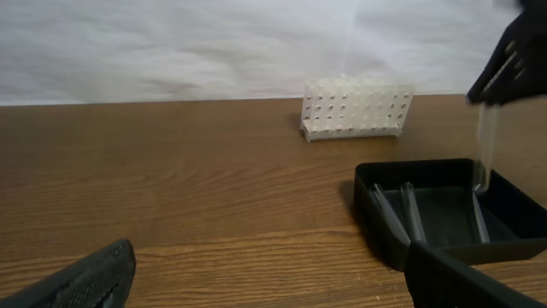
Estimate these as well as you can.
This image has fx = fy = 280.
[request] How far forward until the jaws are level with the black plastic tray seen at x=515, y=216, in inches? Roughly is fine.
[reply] Approximately 7 inches.
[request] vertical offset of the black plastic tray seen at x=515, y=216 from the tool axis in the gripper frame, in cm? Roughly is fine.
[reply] Down by 13 centimeters.
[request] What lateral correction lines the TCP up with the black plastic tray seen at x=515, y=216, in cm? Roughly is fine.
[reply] Right by 28 centimeters.
